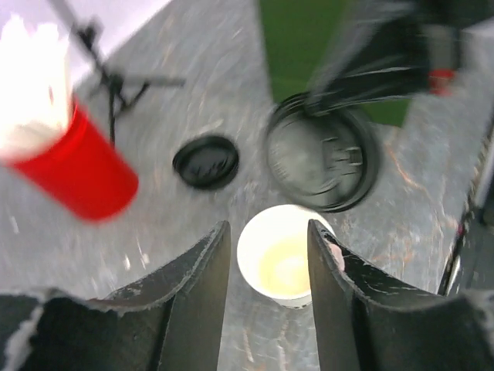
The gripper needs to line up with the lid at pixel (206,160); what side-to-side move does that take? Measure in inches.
3.6 inches left
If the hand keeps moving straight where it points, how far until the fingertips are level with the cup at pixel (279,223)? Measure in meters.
0.100 meters
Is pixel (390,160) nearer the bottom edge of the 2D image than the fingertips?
no
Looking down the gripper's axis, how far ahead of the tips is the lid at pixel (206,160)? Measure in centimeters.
25.3 centimeters
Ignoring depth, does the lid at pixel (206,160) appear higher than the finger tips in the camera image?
yes
